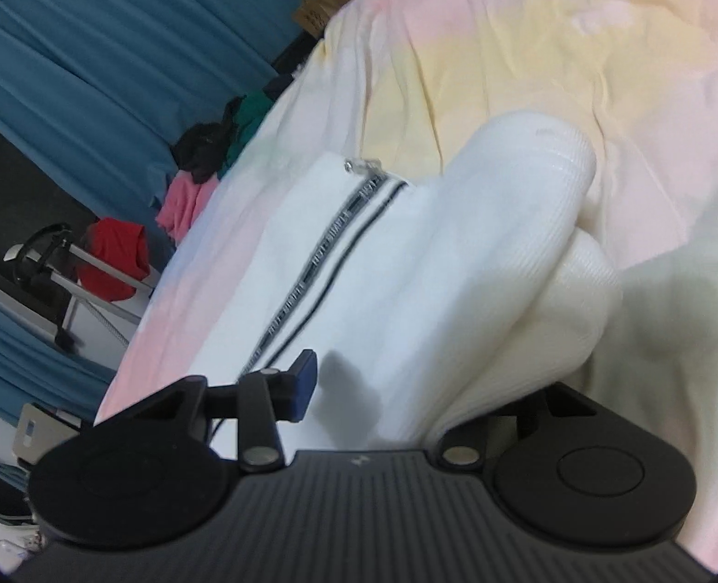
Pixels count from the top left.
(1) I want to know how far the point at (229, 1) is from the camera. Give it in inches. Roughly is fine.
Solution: It's 42 in away.
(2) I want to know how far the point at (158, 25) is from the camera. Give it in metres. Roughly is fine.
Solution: 0.99 m, roughly.
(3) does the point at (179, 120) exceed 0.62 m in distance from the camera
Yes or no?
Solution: Yes
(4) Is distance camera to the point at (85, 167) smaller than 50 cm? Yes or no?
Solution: No
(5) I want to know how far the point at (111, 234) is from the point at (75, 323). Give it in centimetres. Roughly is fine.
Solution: Roughly 80 cm in a straight line.
